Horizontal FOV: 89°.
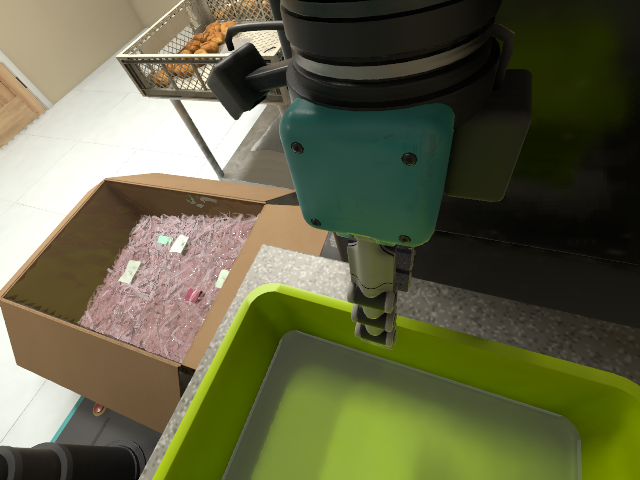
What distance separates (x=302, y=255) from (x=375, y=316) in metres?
0.244

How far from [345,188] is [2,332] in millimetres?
2152

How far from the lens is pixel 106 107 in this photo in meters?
2.642

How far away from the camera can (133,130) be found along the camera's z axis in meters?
2.361

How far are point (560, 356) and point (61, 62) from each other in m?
3.919

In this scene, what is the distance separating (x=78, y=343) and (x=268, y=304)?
82.8cm

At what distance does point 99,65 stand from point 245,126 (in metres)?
2.144

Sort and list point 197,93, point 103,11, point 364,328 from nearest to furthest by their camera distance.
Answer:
point 364,328
point 197,93
point 103,11

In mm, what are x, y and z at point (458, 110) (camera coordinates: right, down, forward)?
(40, -37, 93)

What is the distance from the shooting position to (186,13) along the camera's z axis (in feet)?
4.184

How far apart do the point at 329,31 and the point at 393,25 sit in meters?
0.016

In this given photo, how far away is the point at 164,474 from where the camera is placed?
0.234 metres

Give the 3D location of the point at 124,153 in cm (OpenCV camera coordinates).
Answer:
(-132.7, -58.7, 221.5)

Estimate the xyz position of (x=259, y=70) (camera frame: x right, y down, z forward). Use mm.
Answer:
(-27, -76, 147)

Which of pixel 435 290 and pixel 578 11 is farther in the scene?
pixel 435 290

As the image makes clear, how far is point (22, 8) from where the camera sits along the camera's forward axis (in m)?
2.543

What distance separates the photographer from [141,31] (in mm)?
3454

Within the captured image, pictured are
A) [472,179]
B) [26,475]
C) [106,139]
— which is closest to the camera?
[472,179]

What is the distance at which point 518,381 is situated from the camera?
0.253m

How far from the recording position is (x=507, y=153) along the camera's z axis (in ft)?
0.342

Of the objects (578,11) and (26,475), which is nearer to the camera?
(578,11)

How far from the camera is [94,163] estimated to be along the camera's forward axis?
2217 mm
